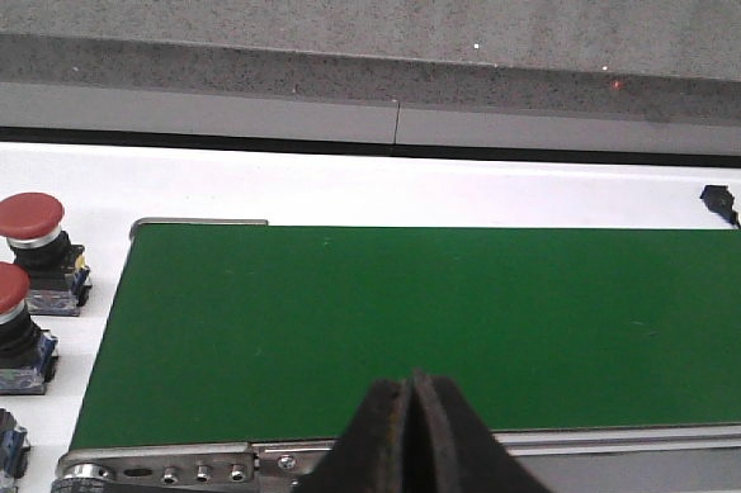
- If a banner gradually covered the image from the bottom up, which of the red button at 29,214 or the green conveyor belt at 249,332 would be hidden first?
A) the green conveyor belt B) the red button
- A) the green conveyor belt
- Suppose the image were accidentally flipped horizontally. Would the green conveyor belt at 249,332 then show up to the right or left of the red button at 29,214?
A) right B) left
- B) left
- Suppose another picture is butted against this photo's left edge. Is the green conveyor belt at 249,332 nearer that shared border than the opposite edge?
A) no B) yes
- B) yes
